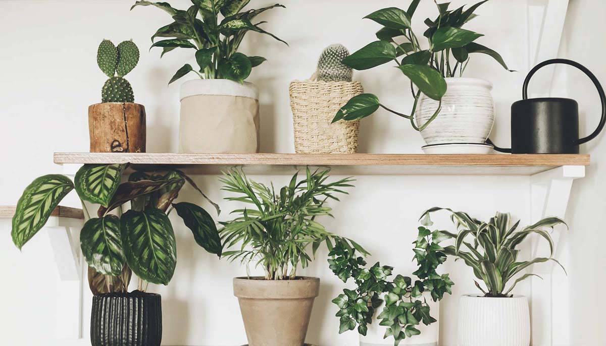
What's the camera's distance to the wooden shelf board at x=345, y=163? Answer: Around 1.62m.
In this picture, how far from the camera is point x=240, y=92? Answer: Maybe 1.68m.
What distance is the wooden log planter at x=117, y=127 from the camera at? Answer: Roughly 1.65m from the viewpoint.
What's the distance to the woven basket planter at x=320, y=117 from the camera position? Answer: Roughly 1.67m.
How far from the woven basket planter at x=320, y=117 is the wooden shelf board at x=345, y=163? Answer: Estimated: 0.11m.
